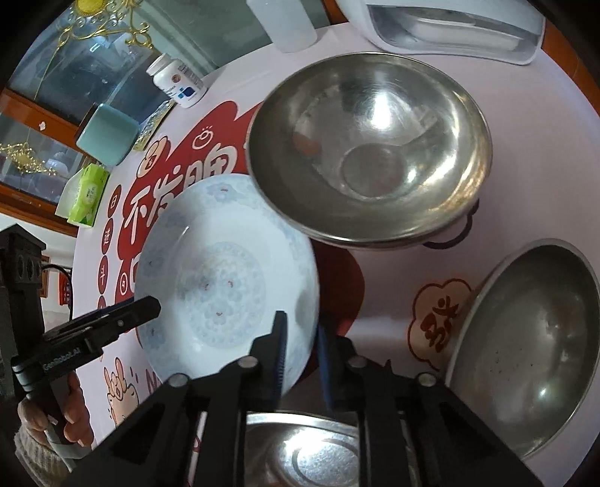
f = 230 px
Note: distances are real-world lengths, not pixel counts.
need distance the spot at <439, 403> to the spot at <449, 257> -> approximately 9.5 centimetres
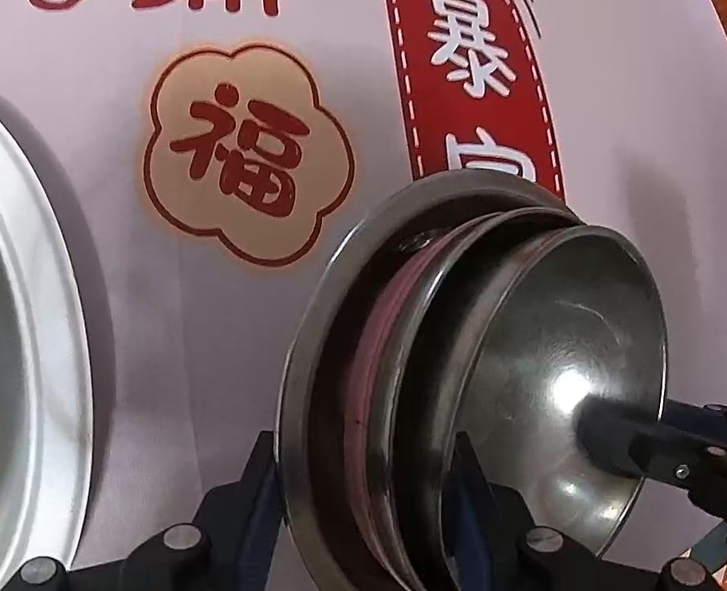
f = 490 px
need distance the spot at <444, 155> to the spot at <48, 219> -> approximately 16.2 centimetres
